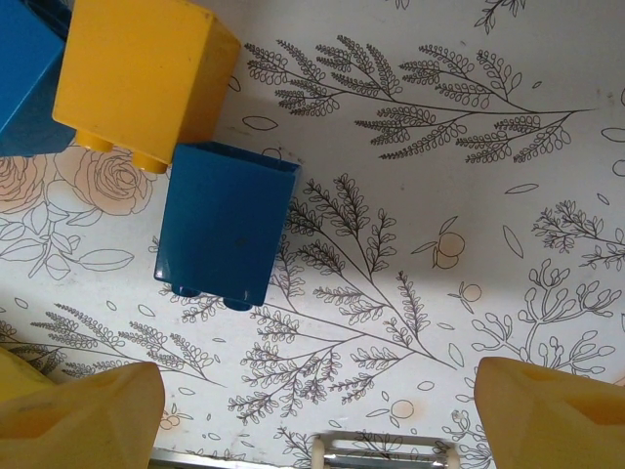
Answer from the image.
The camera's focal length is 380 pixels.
**Question:** If I'm looking through this camera, how far away is the yellow-orange brick at (146,79), in cm? Format: JSON
**Answer:** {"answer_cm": 9.2}

**Question:** If I'm looking through this camera, how far away is the dark blue brick at (227,225), in cm? Format: JSON
**Answer:** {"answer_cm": 10.0}

**Question:** Would lining up on the dark blue brick at (227,225) mean heading right? Format: JSON
**Answer:** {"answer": false}

**Question:** The yellow-orange brick at (146,79), left or right of the fingertips, and how much, in cm? Format: JSON Count right as positive.
**Answer:** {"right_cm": -4.2}

**Question:** What is the vertical displacement of the dark blue brick at (227,225) from the gripper axis in the tool frame, in cm? Format: JSON Count down as positive.
**Answer:** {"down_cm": -3.1}

